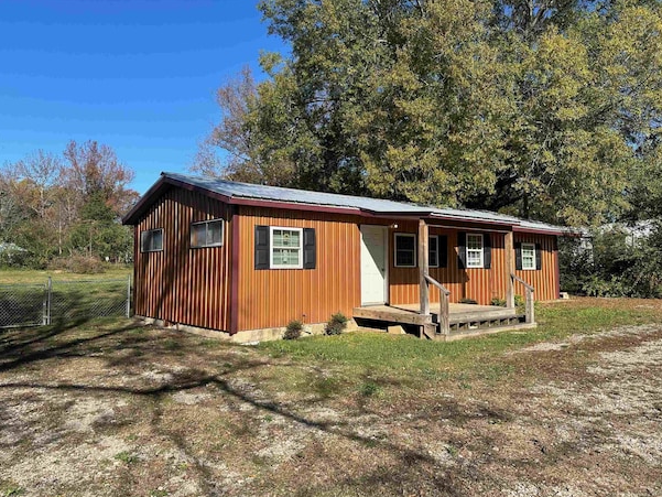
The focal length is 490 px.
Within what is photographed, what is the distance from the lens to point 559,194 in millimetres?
19280

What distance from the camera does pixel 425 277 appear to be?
10068mm

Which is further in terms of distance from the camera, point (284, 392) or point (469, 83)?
point (469, 83)

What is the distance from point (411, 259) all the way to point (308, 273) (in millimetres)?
3641

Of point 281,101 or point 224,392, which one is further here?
point 281,101

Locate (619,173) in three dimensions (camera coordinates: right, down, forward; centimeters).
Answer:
(1081, -280, 1820)

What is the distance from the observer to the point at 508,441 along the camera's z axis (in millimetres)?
4383

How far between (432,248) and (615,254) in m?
10.5

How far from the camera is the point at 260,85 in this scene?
856 inches

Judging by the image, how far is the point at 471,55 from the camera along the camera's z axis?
1826 centimetres

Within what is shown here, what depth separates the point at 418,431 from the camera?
4.65m

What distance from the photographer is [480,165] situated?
1833 cm

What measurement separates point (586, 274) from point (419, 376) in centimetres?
1688

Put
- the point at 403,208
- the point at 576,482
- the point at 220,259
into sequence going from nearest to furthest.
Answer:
the point at 576,482
the point at 220,259
the point at 403,208

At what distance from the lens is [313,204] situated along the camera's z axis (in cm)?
1016

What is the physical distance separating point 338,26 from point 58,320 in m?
15.0

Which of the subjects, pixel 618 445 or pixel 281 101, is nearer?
pixel 618 445

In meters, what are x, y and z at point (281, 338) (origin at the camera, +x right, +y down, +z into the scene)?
(-1.00, 1.82, 9.83)

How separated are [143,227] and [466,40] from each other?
13.9 meters

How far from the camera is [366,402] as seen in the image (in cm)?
555

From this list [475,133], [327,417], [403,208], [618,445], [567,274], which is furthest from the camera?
[567,274]

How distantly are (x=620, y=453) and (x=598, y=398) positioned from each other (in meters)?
1.77

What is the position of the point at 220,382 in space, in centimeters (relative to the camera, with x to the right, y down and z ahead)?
(-146, 178, 643)
